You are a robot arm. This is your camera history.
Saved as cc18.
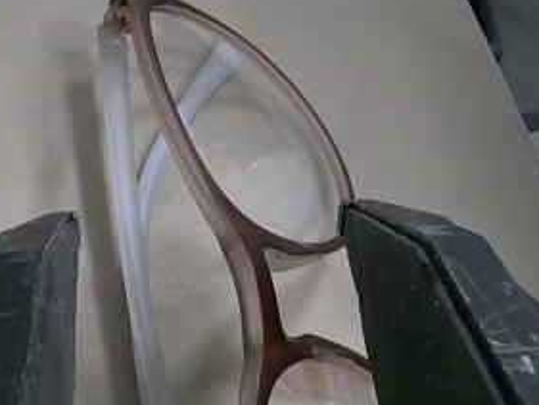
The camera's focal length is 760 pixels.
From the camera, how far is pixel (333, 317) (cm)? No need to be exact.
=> 13
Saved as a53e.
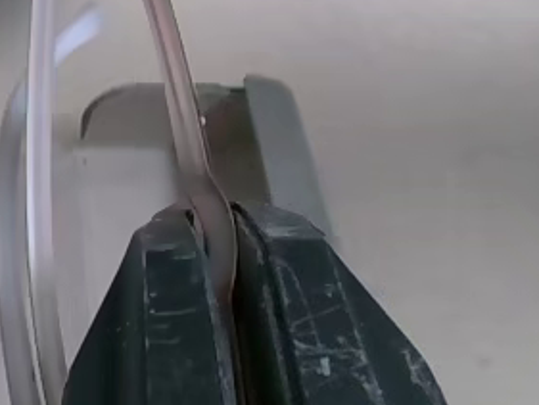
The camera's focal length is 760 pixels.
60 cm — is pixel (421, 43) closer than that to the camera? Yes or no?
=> Yes.
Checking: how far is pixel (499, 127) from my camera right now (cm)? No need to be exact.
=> 24
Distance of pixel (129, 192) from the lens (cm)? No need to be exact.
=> 20
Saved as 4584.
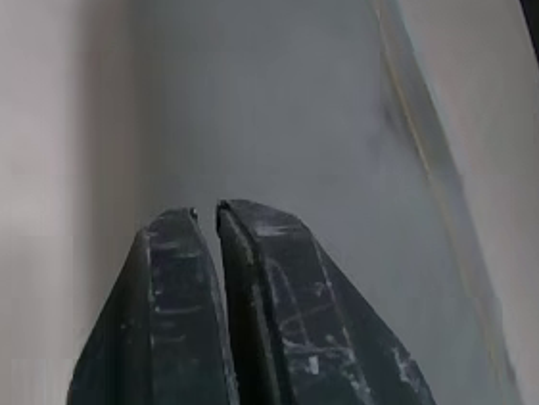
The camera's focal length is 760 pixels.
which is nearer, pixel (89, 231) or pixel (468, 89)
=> pixel (89, 231)
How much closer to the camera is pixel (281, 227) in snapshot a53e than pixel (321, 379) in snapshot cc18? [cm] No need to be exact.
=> 4
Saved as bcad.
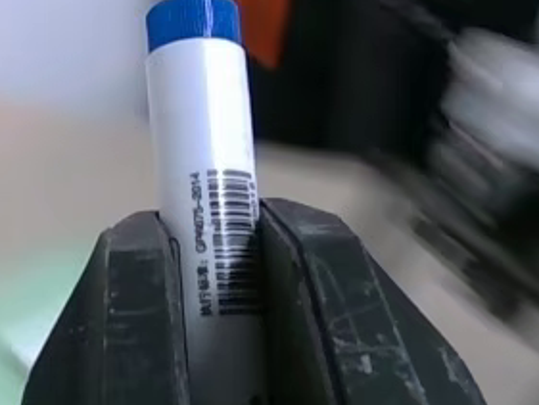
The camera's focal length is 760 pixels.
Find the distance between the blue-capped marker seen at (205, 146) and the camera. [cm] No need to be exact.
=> 10
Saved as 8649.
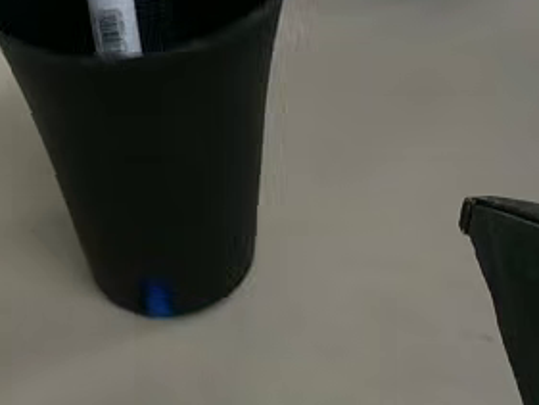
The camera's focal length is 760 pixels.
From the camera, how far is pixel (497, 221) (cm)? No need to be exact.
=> 10
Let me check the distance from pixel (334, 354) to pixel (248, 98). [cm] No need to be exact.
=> 8
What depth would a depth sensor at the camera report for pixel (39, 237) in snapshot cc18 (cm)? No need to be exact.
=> 10
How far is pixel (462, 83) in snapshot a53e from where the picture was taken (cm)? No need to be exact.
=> 25
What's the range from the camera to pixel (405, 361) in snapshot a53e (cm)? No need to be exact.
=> 7
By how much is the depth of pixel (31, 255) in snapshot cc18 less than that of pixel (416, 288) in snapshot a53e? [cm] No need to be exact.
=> 11
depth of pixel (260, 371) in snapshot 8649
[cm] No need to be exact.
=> 23
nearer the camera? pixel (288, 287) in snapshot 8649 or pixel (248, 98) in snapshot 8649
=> pixel (248, 98) in snapshot 8649
